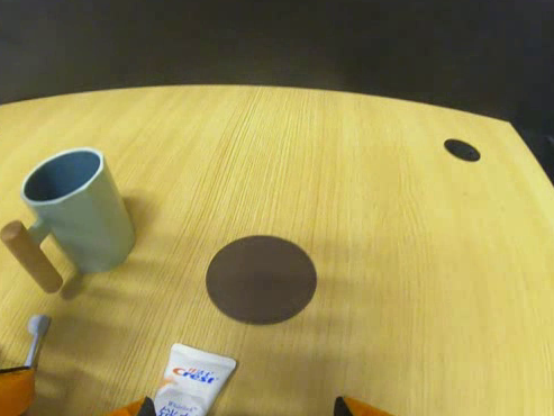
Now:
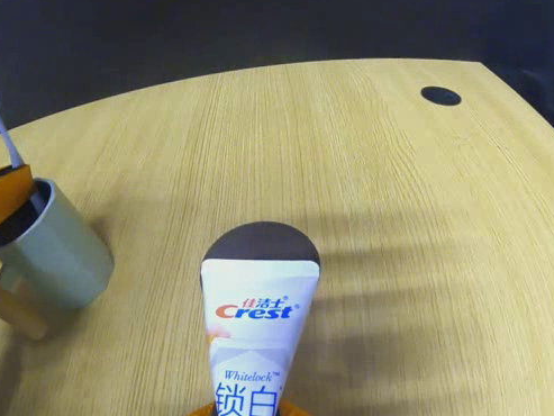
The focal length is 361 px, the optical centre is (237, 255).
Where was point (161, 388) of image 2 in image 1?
[151, 365]
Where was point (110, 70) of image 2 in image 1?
[159, 61]
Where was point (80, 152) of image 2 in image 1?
[114, 133]
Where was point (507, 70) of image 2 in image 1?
[533, 134]
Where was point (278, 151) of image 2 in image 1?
[300, 174]
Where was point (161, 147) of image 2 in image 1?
[193, 148]
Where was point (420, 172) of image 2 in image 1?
[424, 218]
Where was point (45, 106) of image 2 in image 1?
[88, 82]
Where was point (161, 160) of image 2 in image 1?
[191, 160]
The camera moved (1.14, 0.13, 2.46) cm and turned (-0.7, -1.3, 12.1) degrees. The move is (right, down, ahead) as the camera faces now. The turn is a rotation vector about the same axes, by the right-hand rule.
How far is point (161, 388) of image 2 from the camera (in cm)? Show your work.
Same point in image 1: (151, 365)
Lens distortion: too large to triangulate
Depth by eye ≈ 19.8 cm
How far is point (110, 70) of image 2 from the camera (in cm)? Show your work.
Same point in image 1: (159, 61)
Lens distortion: too large to triangulate
Depth by eye ≈ 47.5 cm
